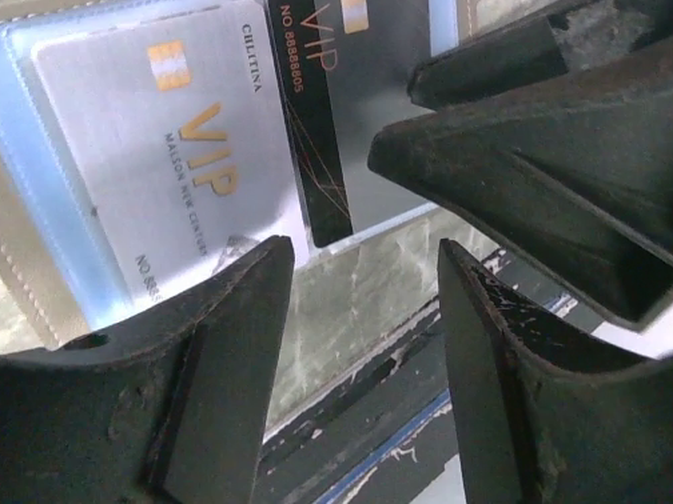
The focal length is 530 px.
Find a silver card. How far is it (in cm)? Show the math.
Location: (167, 104)
Edge pixels: (82, 176), (285, 132)
Apparent size = √((285 - 82)² + (176 - 132)²) = 208 px
Actual size ≈ 5.7 cm
Depth = focal length · actual size / apparent size = 530 · 5.7 / 208 = 14.5 cm
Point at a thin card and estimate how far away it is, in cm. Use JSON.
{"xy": [351, 36], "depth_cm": 16.4}
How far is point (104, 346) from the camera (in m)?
0.070
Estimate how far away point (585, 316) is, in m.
0.311
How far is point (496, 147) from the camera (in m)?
0.124
